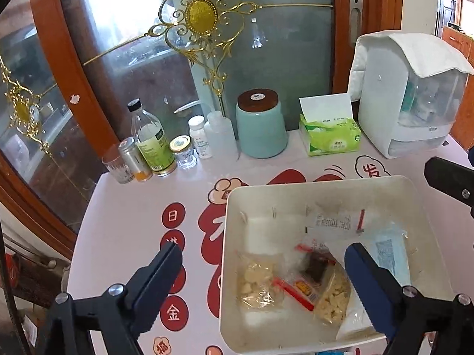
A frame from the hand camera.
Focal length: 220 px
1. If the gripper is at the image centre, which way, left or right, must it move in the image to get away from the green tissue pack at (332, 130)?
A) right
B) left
B)
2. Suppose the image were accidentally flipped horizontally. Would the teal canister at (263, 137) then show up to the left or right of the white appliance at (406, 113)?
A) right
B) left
A)
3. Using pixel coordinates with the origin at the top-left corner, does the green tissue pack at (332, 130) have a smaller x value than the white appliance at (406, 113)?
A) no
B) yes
B)
